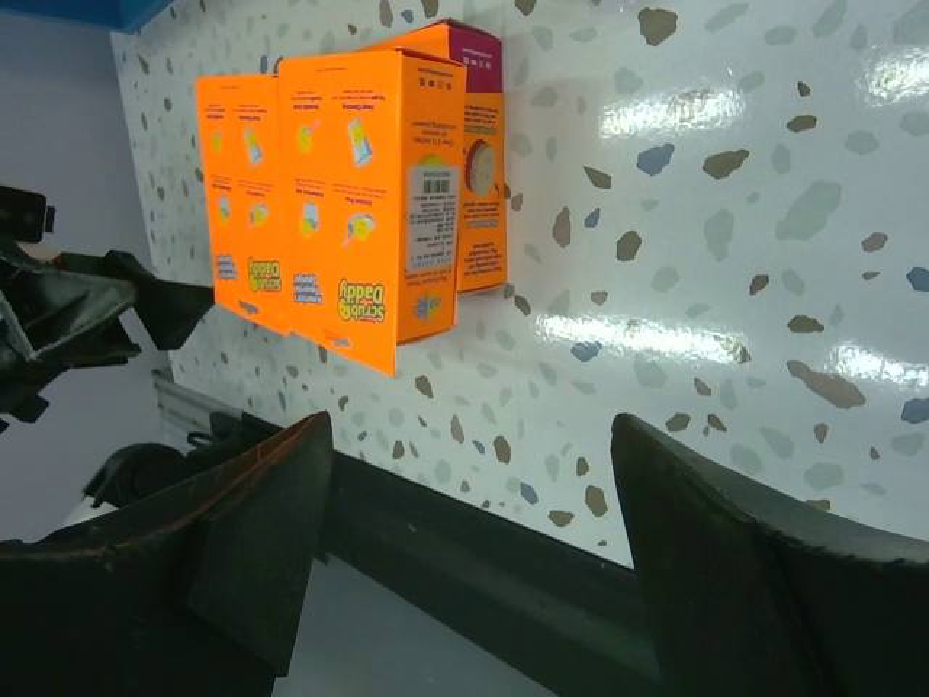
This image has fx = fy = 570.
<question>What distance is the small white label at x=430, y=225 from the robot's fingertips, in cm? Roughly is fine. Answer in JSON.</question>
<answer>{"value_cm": 15}</answer>
